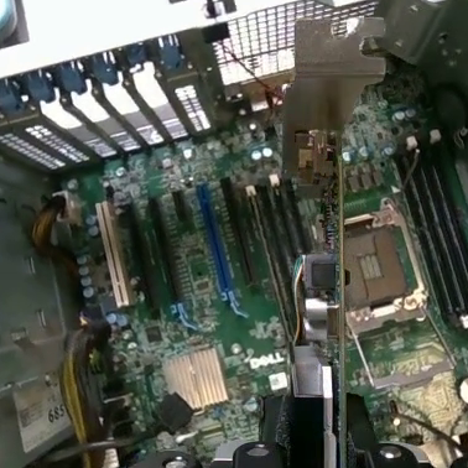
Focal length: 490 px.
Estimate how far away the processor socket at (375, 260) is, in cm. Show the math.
Real size ≈ 8.7 cm
Edge pixels: (364, 214), (390, 320)
Apparent size = √((390 − 364)² + (320 − 214)²) = 109 px
Distance from the camera = focal length × real size ÷ apparent size = 490 × 8.7 ÷ 109 = 39.1 cm
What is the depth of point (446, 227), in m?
0.395
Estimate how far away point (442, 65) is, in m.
0.368
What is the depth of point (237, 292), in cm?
39.3
